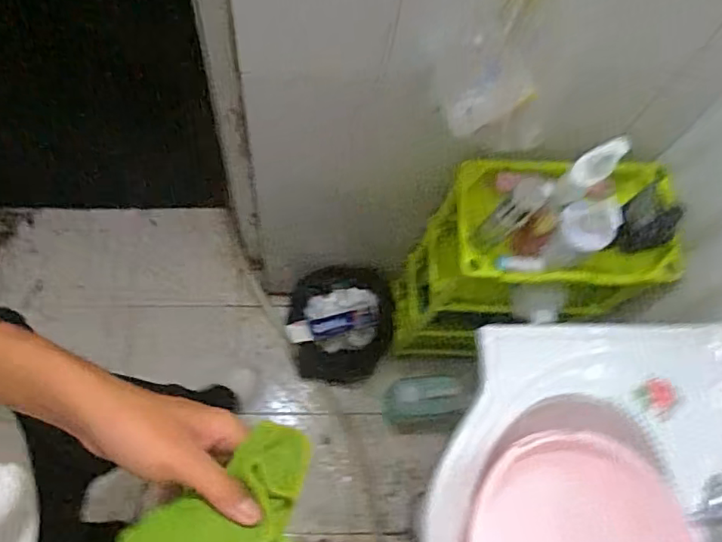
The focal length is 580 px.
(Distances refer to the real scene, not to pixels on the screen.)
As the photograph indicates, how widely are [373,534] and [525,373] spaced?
0.80m

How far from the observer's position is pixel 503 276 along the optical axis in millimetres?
946

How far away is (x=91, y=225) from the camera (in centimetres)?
159.2

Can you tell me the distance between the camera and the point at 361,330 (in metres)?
1.40

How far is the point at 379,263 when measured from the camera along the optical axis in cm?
139.1

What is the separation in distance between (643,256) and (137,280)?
48.41 inches

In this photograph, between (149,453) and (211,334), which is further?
(211,334)

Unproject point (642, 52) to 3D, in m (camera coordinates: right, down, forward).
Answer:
(0.366, -0.284, 0.859)

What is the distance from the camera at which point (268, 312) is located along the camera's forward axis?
5.062ft

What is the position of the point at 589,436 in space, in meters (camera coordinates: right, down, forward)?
(0.283, 0.213, 0.752)

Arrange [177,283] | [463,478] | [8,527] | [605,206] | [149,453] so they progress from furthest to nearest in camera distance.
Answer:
[177,283] > [605,206] > [463,478] > [8,527] > [149,453]

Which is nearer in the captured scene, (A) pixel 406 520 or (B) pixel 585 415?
(B) pixel 585 415

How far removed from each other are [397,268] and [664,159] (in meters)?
0.57

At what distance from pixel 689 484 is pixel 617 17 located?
0.61m

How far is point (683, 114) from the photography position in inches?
36.92

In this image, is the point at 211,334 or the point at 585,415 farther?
the point at 211,334

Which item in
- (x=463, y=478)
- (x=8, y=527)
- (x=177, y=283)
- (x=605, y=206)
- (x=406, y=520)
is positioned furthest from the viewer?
(x=177, y=283)

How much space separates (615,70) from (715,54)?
114mm

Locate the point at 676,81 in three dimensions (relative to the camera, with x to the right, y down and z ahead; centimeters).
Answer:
(42.8, -25.5, 89.4)

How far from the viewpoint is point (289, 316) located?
153.2cm

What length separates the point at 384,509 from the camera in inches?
55.51

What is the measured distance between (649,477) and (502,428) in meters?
0.20

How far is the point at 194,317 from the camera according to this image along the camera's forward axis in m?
1.55
